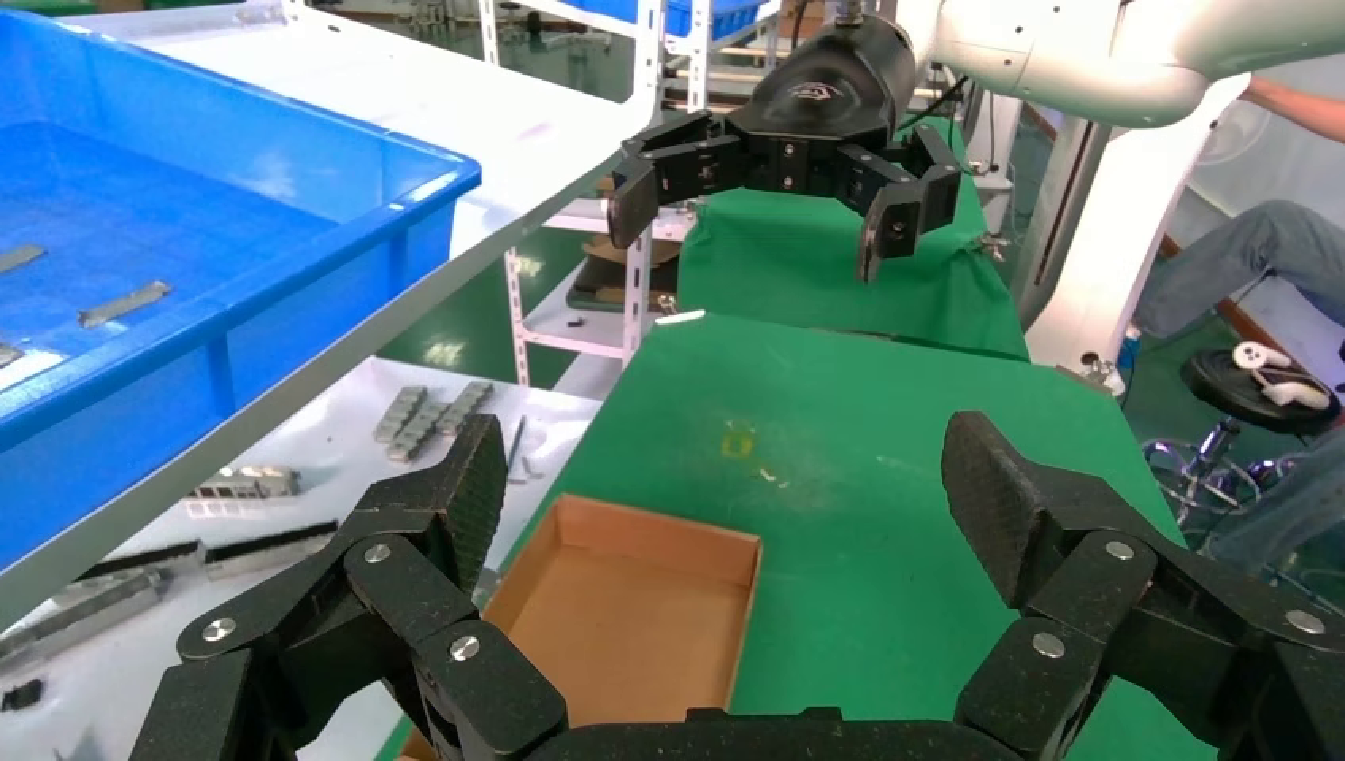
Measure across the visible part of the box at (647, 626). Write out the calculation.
Real span ≈ 19.5 cm
Opposite edges: (495, 593), (741, 647)
Span in pixels = √((741 - 495)² + (647 - 593)²) = 252 px
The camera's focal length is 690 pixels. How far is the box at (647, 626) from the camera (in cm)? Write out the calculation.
Depth = focal length × real span / span in pixels = 690 × 19.5 / 252 = 53.4 cm
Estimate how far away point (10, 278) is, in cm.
34.5
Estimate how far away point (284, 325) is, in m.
0.308
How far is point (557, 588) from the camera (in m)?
0.572
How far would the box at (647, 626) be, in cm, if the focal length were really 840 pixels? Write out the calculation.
Depth = focal length × real span / span in pixels = 840 × 19.5 / 252 = 65.0 cm
